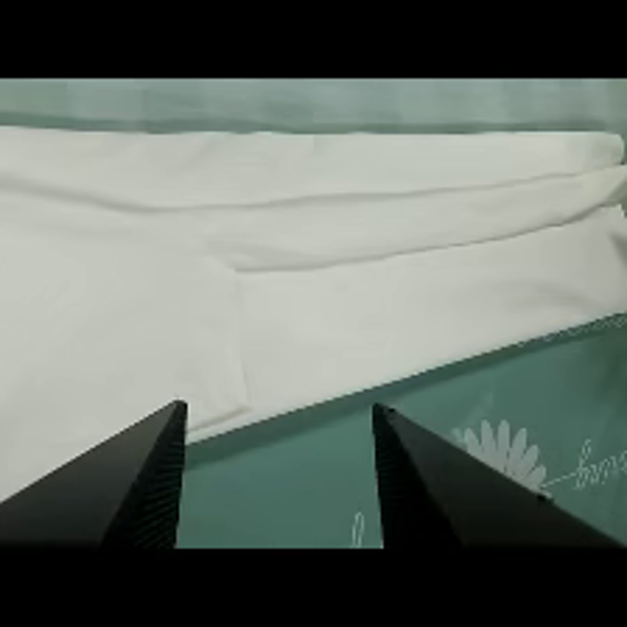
Tell me how far into the scene the spot at column 278, row 457 sits, measured from the camera. (Unit: inches) Round it. Digits only.
Answer:
15
Who is nearer to the camera, the spot at column 79, row 214 or the spot at column 617, row 505?
Answer:
spot at column 79, row 214
For this image, determine the depth of the spot at column 169, row 256. (Unit: inches) Round it. Digits only.
Answer:
15
